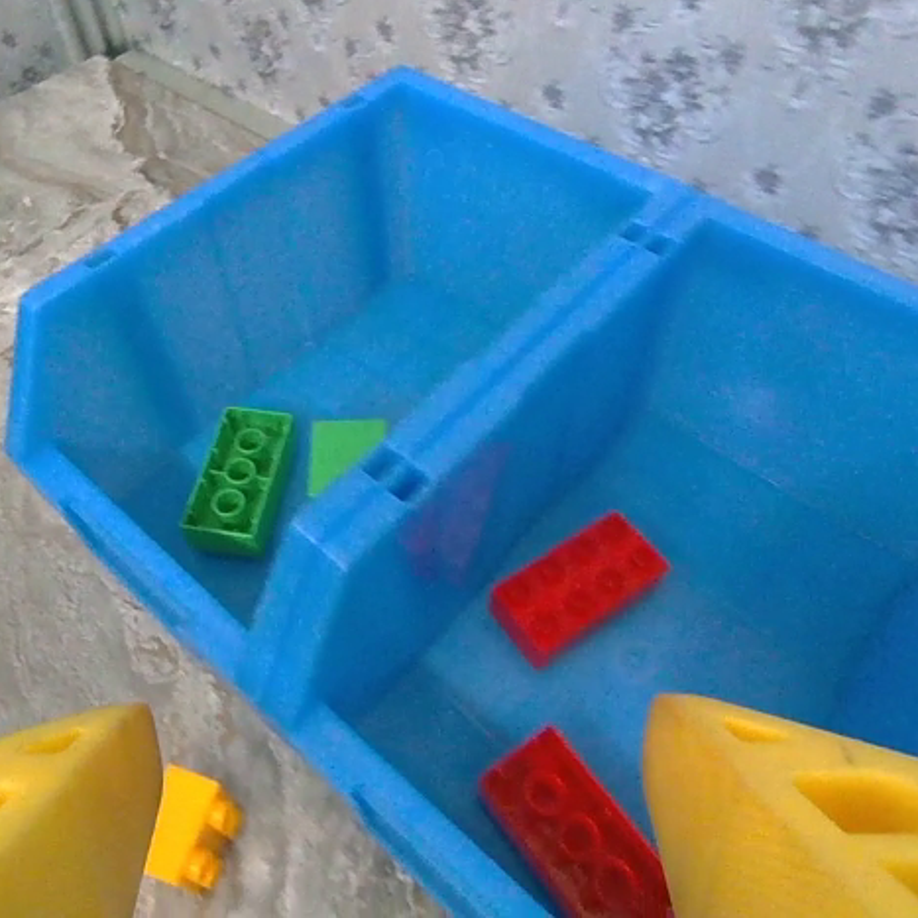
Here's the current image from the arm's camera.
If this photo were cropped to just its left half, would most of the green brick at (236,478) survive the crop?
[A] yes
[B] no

[A] yes

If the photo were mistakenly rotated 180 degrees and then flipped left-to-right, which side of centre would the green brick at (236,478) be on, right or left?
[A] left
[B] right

[A] left

